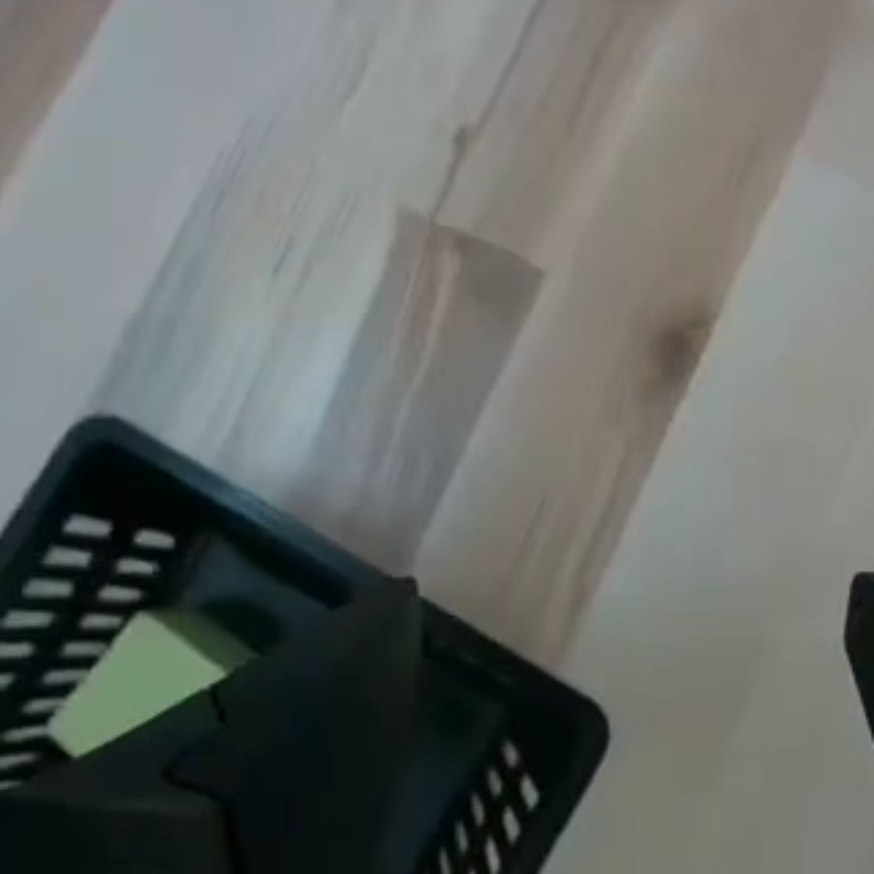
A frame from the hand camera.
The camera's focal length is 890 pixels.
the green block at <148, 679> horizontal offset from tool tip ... Left: 9 cm
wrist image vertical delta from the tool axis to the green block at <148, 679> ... Down: 4 cm
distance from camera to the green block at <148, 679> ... 17 cm
